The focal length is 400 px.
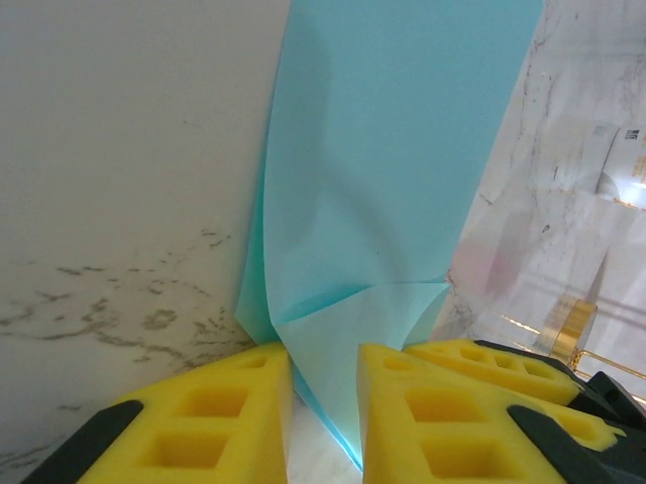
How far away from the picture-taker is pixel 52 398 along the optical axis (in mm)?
60

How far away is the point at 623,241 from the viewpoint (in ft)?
2.007

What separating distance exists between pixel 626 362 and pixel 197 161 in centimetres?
73.2

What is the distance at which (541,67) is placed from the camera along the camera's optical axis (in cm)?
16.2

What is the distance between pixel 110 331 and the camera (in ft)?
0.209

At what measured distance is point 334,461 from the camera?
13.9 cm

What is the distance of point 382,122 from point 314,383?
7.1cm

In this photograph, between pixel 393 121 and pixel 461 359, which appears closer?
pixel 393 121

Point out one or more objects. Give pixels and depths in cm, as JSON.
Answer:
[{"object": "sheet", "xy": [393, 151], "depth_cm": 10.4}]

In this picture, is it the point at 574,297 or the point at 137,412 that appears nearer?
the point at 137,412

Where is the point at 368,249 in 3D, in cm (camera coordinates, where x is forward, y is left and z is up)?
(11.0, -1.3, -0.3)

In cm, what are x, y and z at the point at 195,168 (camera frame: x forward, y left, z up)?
(6.5, 2.1, 1.2)

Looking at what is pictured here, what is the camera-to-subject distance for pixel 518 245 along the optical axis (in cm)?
22.0

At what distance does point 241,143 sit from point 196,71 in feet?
0.047

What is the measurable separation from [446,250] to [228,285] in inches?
3.71

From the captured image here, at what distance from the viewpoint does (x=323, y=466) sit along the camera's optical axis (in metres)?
0.133

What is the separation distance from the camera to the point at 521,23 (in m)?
0.134

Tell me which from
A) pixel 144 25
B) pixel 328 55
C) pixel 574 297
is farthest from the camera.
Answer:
pixel 574 297
